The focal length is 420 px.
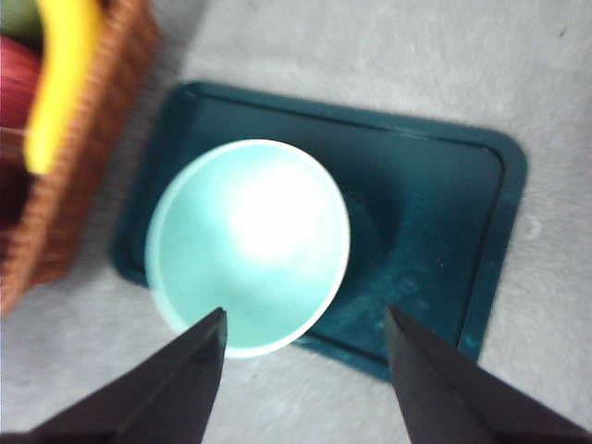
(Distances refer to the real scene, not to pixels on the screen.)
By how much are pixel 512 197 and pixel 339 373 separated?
0.149 m

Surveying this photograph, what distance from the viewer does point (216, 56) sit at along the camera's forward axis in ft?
1.094

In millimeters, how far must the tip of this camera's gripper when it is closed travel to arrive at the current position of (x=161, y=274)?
153

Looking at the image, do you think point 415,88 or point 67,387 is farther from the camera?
point 67,387

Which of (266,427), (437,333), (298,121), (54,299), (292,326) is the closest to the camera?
(292,326)

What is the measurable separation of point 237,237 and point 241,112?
0.096 meters

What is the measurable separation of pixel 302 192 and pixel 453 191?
0.313 ft

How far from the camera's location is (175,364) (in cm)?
8.8

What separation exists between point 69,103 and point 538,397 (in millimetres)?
360

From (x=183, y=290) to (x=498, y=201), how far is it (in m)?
0.196

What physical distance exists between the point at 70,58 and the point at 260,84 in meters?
0.144

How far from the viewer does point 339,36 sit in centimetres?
30.4

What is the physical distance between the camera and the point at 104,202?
34.0 centimetres

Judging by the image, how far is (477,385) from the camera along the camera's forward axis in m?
0.079

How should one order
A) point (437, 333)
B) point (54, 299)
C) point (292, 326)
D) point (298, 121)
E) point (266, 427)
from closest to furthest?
point (292, 326) → point (437, 333) → point (266, 427) → point (298, 121) → point (54, 299)

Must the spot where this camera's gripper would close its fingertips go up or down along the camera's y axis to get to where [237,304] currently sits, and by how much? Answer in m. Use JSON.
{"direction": "down", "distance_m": 0.024}

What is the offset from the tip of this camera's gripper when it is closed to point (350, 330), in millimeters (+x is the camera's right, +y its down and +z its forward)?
(28, 39, 137)

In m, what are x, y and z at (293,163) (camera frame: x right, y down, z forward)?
(-0.006, -0.035, 0.256)

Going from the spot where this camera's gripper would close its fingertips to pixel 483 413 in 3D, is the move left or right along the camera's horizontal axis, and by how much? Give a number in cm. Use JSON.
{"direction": "right", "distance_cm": 2.9}

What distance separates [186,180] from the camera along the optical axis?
0.869 ft

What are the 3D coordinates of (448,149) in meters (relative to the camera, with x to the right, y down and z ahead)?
(0.091, -0.045, 0.262)

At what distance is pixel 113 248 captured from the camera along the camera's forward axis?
322mm

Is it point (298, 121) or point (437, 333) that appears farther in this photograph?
point (298, 121)

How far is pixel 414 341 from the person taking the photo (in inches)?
3.80

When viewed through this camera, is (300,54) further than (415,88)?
Yes

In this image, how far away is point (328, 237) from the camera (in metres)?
0.258

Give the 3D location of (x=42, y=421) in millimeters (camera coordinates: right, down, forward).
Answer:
(-200, 154, 318)
